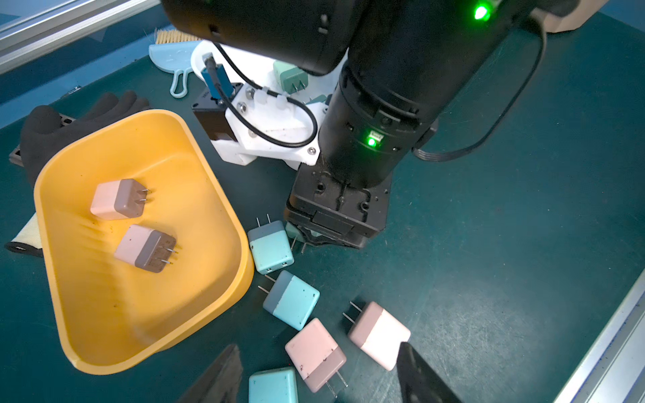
1. Depth of the loose pink plug at (316, 351) from the viewer? [cm] Reply in plain English.
The loose pink plug at (316, 351) is at a depth of 20 centimetres.
2. Camera-wise, point (386, 360) or point (502, 151), which is closer? Reply in plain English.
Between point (386, 360) and point (502, 151), the one more in the foreground is point (386, 360).
3. Quick sanity check: point (301, 249) more than 20 centimetres out from the camera? (Y/N)
Y
4. Using depth, how far is the loose pink plug at (316, 351) from point (79, 323)? [cm] Reply in plain English.
The distance separating the loose pink plug at (316, 351) and point (79, 323) is roughly 20 centimetres.
5. the depth at point (470, 164)? [cm] Reply in plain English.
The z-distance from the camera to point (470, 164) is 30 centimetres.
6. Who's closer to the camera, point (191, 14) or point (264, 252)? Reply in plain English.
Measured from the camera, the closer of point (191, 14) and point (264, 252) is point (191, 14).
7. Depth of point (79, 323) from the viewer? [cm] Reply in plain English.
Looking through the camera, point (79, 323) is about 19 centimetres away.
